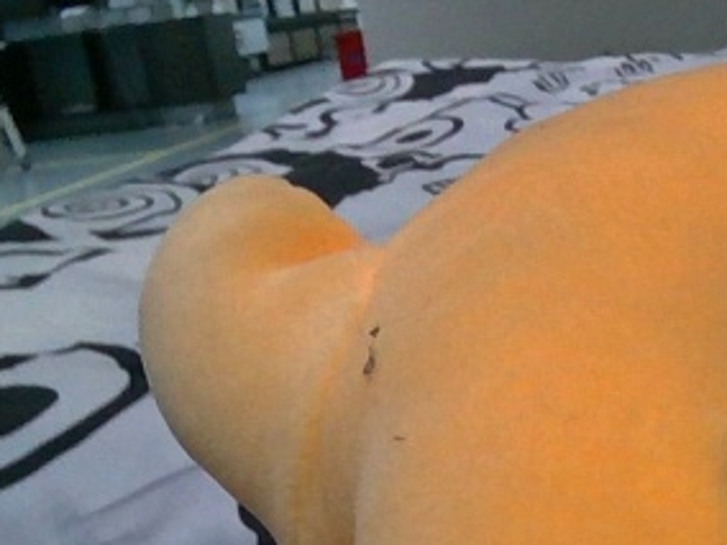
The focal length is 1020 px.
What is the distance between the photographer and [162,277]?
16.7 centimetres

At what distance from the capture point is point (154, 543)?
0.967 feet

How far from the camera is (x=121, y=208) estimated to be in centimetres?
75.6

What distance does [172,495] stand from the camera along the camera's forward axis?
30.3 centimetres

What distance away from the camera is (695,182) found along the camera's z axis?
0.367 ft

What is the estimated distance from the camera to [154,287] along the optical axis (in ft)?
0.549
